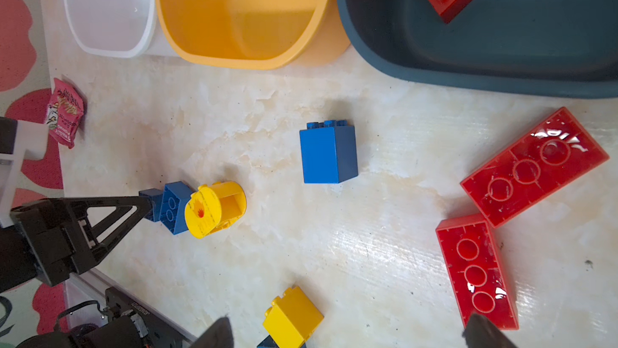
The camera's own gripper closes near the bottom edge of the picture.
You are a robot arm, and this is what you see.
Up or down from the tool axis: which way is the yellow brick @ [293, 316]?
For pointing at the yellow brick @ [293, 316], the required vertical shift in the tool frame is down.

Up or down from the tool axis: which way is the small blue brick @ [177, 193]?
In the gripper's own frame, pointing straight at the small blue brick @ [177, 193] requires the gripper to move down.

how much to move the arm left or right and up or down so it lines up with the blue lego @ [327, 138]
Just 1.4 cm to the left and 1.6 cm up.

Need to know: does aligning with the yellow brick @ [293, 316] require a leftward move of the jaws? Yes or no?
yes

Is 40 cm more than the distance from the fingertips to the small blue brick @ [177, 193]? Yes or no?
yes

